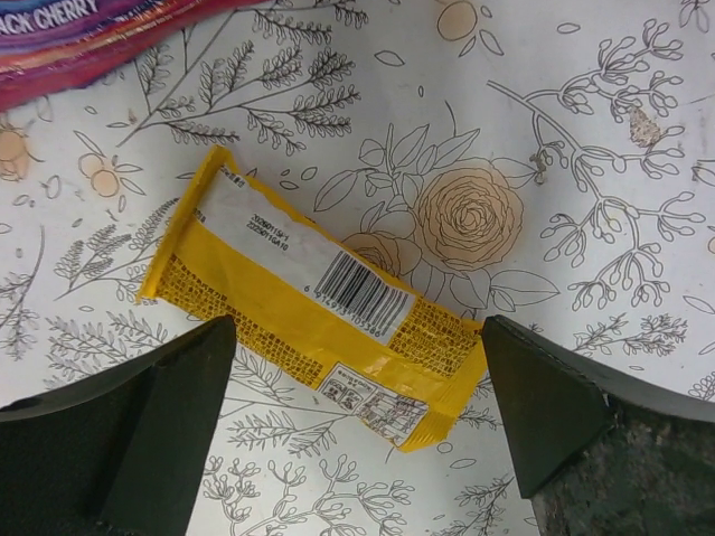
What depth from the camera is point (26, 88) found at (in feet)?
0.478

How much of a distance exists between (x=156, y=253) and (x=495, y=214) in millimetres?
122

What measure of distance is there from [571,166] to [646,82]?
34 mm

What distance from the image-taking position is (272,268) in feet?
0.481

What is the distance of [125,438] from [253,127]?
0.363 ft

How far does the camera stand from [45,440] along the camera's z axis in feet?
0.203

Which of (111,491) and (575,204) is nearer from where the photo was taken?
(111,491)

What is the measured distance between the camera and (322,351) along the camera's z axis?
15.1 cm

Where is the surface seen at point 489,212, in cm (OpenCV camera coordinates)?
(4.8, -2.0, 15.7)

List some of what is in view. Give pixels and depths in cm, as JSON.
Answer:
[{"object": "yellow bar", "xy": [301, 291], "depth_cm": 14.7}]

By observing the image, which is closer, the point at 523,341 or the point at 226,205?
the point at 523,341

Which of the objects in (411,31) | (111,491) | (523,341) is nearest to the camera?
(111,491)

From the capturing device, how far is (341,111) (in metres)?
0.152

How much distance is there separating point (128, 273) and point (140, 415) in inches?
4.11

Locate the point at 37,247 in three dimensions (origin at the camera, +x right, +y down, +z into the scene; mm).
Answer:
(-129, -8, 175)

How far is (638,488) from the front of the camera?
0.067 m

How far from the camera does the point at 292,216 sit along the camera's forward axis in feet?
0.500

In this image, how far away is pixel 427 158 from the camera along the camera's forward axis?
0.506 ft
